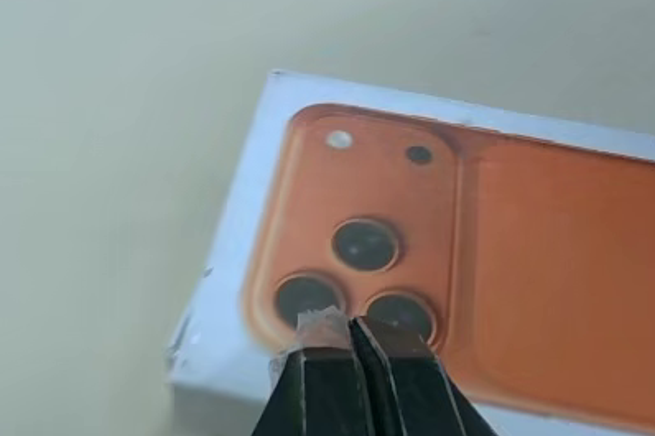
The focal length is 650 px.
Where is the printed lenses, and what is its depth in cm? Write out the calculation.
Location: (366, 267)
Edges: (333, 245), (399, 245)
Span in the image = 399 − 333 = 66 px
True span ≈ 1.4 cm
Distance = focal length × true span ÷ span in the image = 650 × 1.4 ÷ 66 = 13.8 cm
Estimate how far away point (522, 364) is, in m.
0.12
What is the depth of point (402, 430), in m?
0.07
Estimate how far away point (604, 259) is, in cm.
14.1
